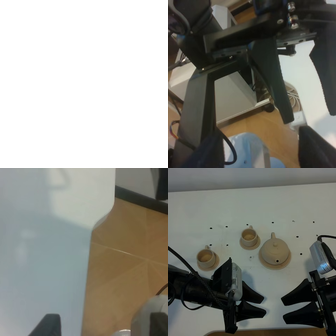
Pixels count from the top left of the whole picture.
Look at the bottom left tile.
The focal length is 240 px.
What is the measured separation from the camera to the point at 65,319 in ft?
0.770

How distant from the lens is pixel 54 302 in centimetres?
24.1

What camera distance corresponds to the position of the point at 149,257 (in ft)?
4.862

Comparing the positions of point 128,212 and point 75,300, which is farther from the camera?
point 128,212

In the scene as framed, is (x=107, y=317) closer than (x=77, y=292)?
No

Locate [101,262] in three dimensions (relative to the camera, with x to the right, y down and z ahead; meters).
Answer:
(0.097, 0.061, 1.348)

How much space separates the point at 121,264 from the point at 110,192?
1.050 meters

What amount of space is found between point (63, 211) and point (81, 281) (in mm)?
100

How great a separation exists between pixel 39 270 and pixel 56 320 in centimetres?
14.9

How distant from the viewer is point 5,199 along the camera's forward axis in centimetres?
29.2

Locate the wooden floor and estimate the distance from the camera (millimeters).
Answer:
(149, 271), 1419 millimeters

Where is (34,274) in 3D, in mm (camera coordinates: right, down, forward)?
(-51, 22, 251)

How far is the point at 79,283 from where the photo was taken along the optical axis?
0.260 m

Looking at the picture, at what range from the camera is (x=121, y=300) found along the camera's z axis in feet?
4.121

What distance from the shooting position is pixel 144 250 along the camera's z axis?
1.502 metres

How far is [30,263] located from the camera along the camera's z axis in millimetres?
256

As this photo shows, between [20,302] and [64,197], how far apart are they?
0.510 feet

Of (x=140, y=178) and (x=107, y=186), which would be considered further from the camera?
(x=140, y=178)
